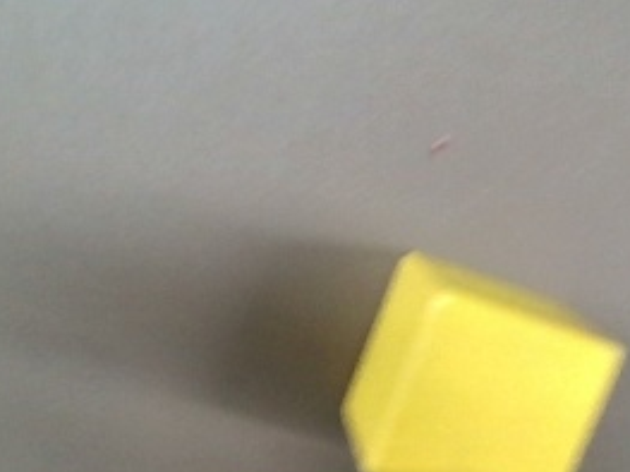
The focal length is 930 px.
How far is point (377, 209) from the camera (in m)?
0.255
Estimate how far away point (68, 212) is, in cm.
24.2
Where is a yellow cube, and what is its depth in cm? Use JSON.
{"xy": [480, 386], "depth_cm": 22.0}
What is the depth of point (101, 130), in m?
0.238
